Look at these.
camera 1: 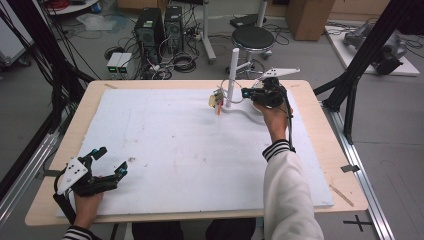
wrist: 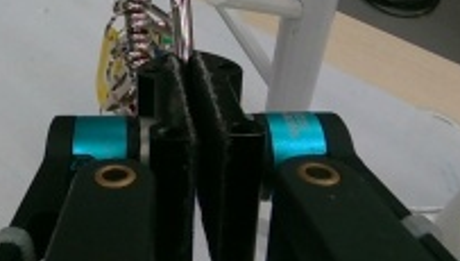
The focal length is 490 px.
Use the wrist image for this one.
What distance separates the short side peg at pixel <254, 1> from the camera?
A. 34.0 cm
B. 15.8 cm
B. 15.8 cm
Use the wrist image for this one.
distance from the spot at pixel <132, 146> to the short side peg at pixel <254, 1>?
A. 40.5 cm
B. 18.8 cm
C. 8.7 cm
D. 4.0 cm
C. 8.7 cm
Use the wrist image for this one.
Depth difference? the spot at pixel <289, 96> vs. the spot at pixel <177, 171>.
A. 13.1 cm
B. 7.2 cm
A. 13.1 cm
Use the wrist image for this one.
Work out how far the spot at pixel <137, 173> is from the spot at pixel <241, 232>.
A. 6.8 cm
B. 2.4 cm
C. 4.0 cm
B. 2.4 cm
